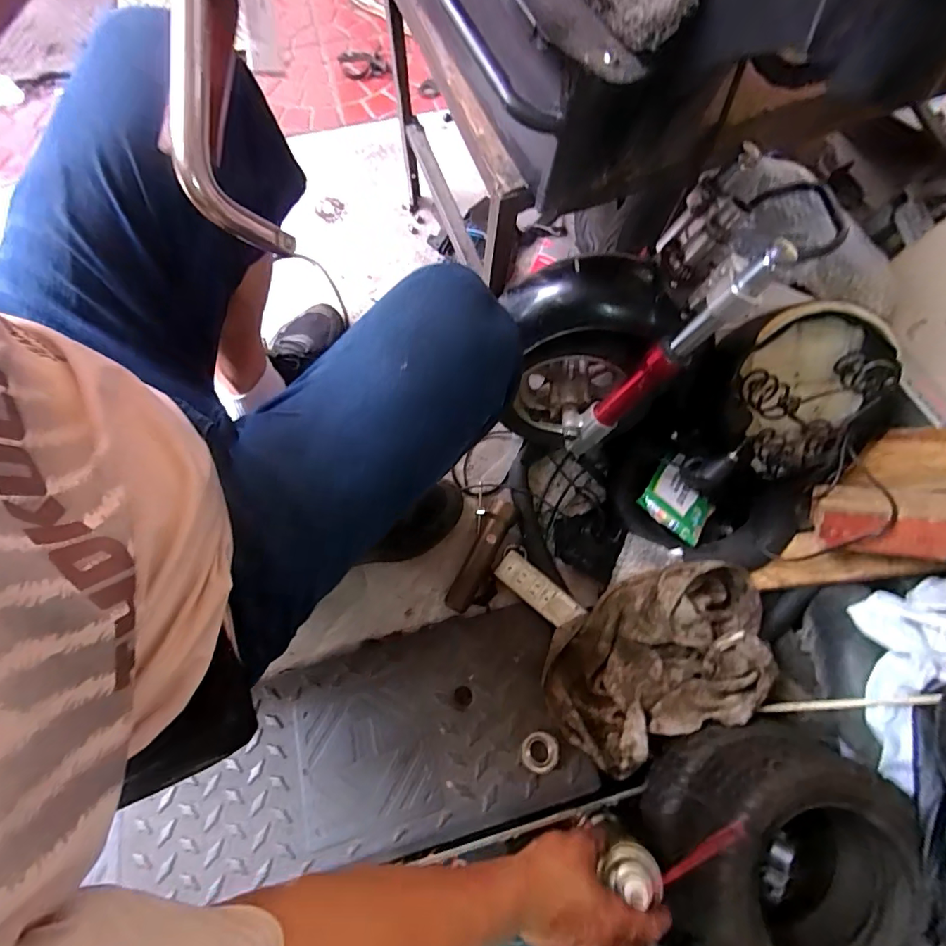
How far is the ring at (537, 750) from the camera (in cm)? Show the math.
Endpoints: (540, 731), (540, 775)
Actual size ≈ 5.9 cm
Apparent size = 775 - 731 = 44 px
Focal length ≈ 500 px
Depth = focal length · actual size / apparent size = 500 · 5.9 / 44 = 67.0 cm
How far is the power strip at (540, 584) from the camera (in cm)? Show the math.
Endpoints: (500, 560), (572, 620)
Actual size ≈ 14.0 cm
Apparent size = √((572 - 500)² + (620 - 560)²) = 94 px
Depth = focal length · actual size / apparent size = 500 · 14.0 / 94 = 74.5 cm
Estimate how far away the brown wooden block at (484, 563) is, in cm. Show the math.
Endpoints: (510, 500), (455, 613)
Actual size ≈ 19.1 cm
Apparent size = √((510 - 455)² + (613 - 500)²) = 126 px
Depth = focal length · actual size / apparent size = 500 · 19.1 / 126 = 75.8 cm
